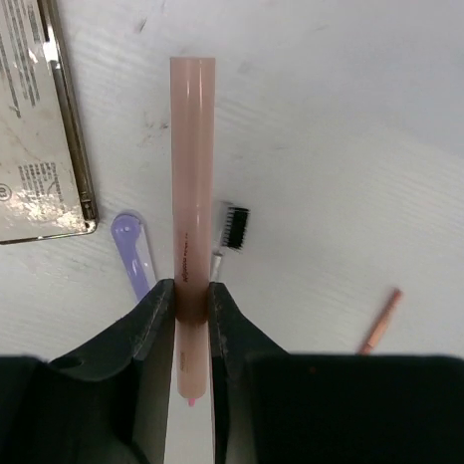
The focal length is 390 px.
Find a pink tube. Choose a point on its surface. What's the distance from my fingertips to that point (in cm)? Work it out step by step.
Where the fingertips would meet: at (192, 289), depth ~ 14.9 cm
Pink tube: at (192, 74), depth ~ 11.7 cm
Ahead = object depth - fingertip depth = 11.7 - 14.9 = -3.2 cm
Right of the fingertips ~ 0.1 cm
Down from the fingertips ~ -6.8 cm
Distance = sqrt(ahead**2 + right**2 + down**2) = sqrt((-3.2)**2 + 0.1**2 + (-6.8)**2) = 7.5 cm
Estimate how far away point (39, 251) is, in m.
0.20
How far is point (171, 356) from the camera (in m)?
0.13
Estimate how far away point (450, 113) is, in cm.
20.0
